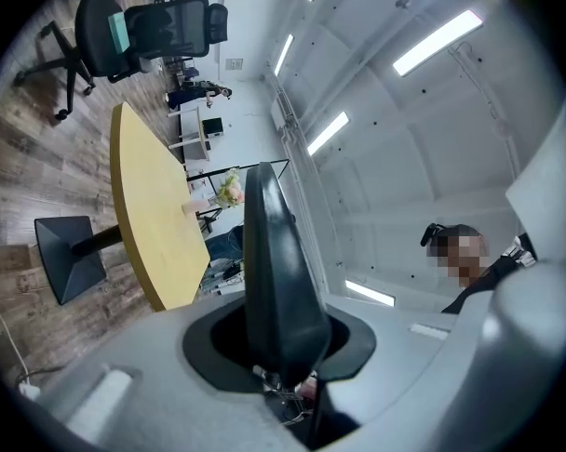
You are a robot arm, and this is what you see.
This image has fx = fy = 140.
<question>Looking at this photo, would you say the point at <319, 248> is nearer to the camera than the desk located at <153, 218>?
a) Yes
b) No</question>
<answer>b</answer>
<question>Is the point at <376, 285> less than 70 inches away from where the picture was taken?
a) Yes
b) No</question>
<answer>b</answer>
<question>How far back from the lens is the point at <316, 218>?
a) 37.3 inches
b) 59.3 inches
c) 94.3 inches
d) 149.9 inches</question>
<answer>d</answer>
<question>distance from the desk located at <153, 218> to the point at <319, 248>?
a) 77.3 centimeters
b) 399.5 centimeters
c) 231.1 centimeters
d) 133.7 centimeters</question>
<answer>b</answer>
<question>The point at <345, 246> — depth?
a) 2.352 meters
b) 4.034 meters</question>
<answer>b</answer>
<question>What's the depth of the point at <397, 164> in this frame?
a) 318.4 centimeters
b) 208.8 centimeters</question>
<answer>b</answer>
